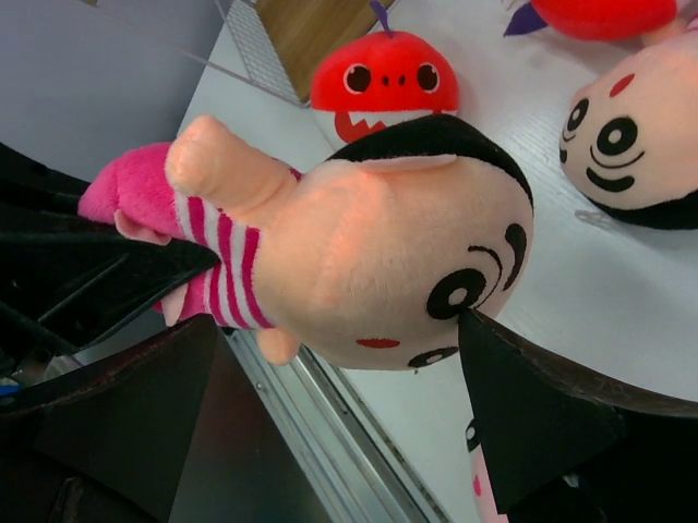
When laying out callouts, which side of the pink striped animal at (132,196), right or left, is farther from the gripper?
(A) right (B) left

(B) left

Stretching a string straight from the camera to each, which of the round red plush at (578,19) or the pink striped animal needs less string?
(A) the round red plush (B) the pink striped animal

(B) the pink striped animal

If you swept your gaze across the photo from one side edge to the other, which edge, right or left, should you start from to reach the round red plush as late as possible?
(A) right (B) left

(B) left

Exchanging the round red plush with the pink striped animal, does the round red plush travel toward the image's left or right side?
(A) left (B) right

(A) left

